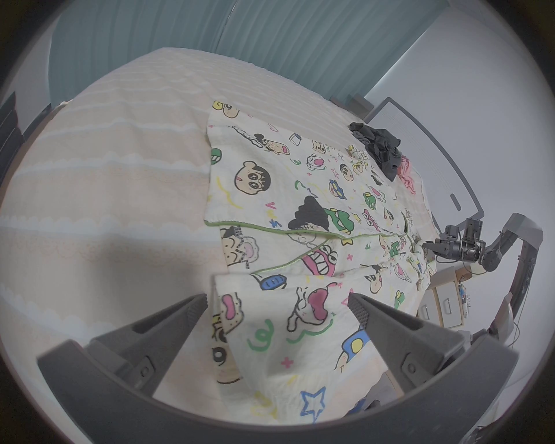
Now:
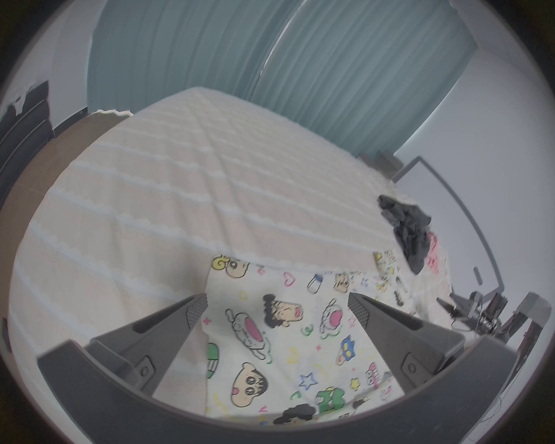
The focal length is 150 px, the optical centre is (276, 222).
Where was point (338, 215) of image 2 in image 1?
[312, 122]
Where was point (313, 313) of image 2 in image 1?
[305, 163]
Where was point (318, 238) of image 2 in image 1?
[297, 128]
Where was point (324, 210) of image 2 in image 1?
[300, 117]
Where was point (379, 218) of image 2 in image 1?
[350, 136]
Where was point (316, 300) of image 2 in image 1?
[305, 156]
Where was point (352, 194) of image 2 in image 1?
[324, 116]
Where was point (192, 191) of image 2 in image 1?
[188, 93]
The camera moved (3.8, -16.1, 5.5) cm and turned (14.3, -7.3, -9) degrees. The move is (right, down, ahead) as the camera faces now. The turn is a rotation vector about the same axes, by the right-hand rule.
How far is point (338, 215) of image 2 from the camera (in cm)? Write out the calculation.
Same point in image 1: (312, 122)
Lens distortion: too large to triangulate
Depth by eye ≈ 40.3 cm
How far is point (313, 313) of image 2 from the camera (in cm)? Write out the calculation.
Same point in image 1: (305, 163)
Lens distortion: too large to triangulate
Depth by eye ≈ 19.5 cm
